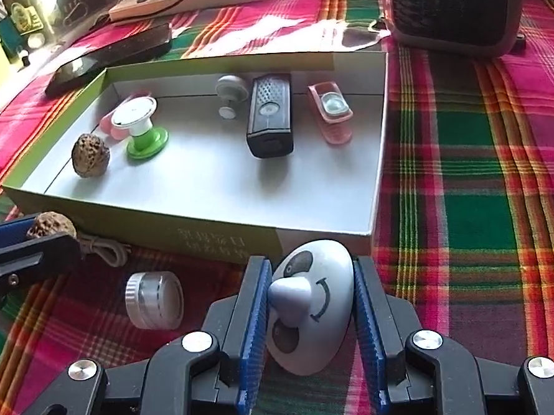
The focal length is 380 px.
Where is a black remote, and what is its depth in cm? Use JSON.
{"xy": [269, 123], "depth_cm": 21.8}
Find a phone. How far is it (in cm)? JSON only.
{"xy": [148, 45], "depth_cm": 37.4}
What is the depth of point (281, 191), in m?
0.211
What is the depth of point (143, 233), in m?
0.178
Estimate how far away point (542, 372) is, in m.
0.062
